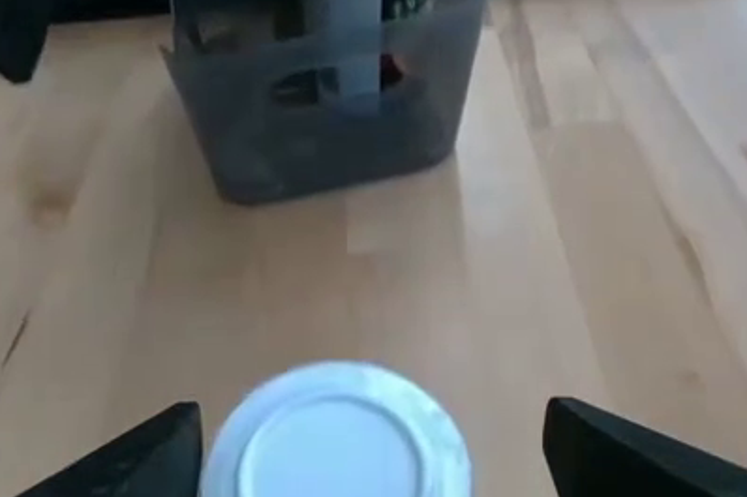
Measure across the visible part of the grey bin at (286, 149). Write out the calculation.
True size ≈ 12.4 cm
Opposite edges: (185, 105), (466, 91)
Size in the image = √((466 − 185)² + (105 − 91)²) = 281 px
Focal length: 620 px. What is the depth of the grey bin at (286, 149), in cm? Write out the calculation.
Distance = focal length × true size / size in the image = 620 × 12.4 / 281 = 27.4 cm
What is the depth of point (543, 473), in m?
0.20
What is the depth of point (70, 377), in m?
0.25
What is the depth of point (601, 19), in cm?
37.0
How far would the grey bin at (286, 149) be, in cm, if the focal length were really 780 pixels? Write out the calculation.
Distance = focal length × true size / size in the image = 780 × 12.4 / 281 = 34.4 cm
